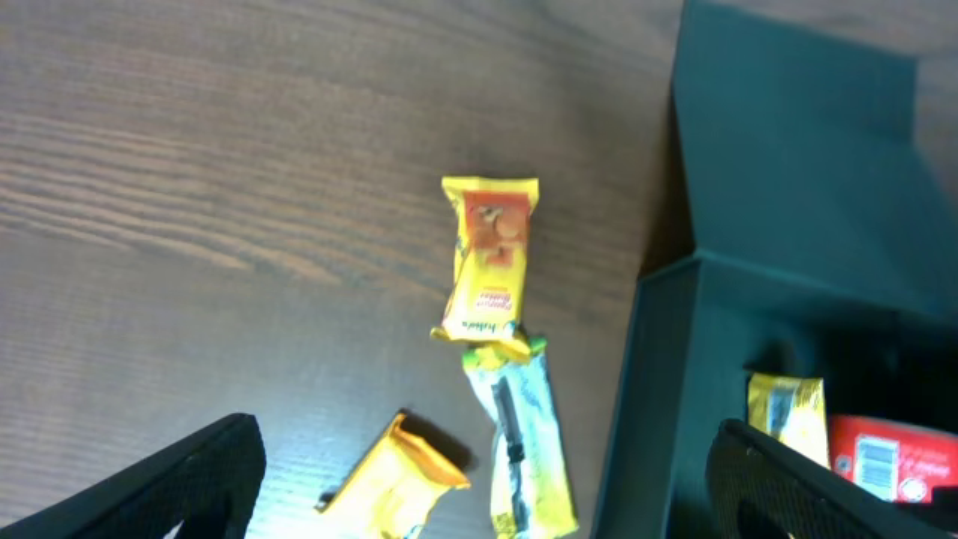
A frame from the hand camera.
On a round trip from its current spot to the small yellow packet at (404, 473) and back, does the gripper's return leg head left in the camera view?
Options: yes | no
no
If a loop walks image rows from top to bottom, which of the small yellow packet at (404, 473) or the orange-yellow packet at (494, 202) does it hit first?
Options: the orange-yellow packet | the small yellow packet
the orange-yellow packet
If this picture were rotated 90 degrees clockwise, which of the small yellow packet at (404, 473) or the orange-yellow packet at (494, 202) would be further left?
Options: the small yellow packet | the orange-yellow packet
the small yellow packet
